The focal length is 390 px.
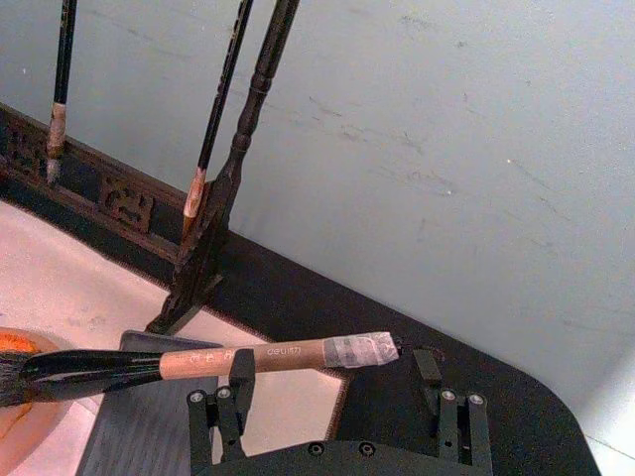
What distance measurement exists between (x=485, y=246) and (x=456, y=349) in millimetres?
121

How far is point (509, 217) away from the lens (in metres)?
0.41

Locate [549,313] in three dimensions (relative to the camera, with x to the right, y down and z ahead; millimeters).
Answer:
(259, 84, 428)

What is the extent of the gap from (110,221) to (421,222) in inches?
12.10

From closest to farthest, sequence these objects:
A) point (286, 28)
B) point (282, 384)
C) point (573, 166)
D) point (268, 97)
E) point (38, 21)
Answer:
1. point (286, 28)
2. point (282, 384)
3. point (573, 166)
4. point (268, 97)
5. point (38, 21)

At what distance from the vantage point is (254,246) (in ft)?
1.59

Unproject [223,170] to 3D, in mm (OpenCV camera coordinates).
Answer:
(-64, -48, 275)

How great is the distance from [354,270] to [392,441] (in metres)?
0.21

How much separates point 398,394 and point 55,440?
0.26 m

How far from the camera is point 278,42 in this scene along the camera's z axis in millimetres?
240

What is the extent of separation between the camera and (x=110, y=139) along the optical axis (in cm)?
50.5

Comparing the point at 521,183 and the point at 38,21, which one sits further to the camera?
the point at 38,21

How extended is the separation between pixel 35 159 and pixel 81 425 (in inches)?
8.60

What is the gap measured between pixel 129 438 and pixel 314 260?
0.31 m

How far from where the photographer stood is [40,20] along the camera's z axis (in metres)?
0.47

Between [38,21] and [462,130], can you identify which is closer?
[462,130]

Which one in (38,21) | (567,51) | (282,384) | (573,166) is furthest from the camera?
(38,21)

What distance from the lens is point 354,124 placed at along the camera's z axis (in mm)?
415

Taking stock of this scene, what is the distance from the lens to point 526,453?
342 millimetres

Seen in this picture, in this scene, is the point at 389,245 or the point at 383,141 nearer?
the point at 383,141

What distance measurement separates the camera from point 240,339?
33.4 cm

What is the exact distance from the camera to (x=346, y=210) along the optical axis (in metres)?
0.45

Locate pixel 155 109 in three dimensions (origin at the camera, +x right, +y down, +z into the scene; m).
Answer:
(-0.195, -0.157, 0.473)
